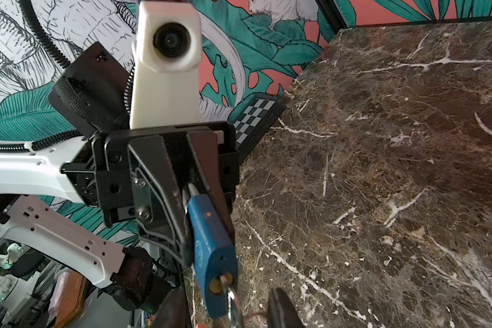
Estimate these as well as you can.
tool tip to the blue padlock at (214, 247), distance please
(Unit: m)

0.02 m

